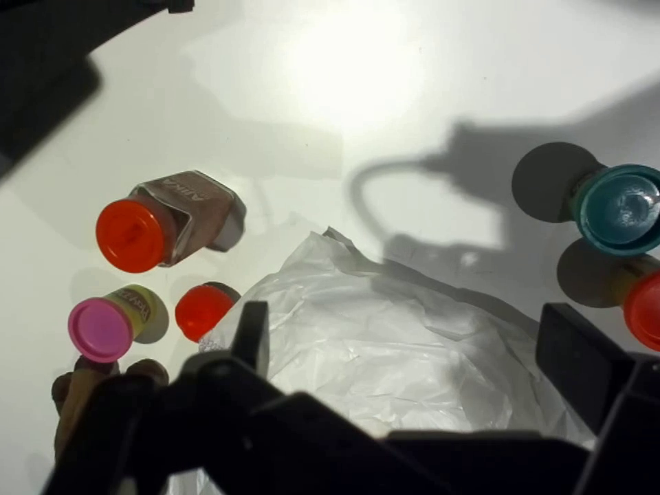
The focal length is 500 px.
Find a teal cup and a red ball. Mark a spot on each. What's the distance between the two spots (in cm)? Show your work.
Teal cup: pixel (624, 200), depth ≈ 28.1 cm
Red ball: pixel (205, 303), depth ≈ 37.4 cm
Difference across the image ≈ 26.1 cm
Depth difference = 37.4 - 28.1 = 9.3 cm
Total distance = √(difference across the image² + depth difference²) = √(26.1² + 9.3²) = 27.7 cm
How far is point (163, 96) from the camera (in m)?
0.37
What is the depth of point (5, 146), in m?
0.41
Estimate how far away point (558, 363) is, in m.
0.15
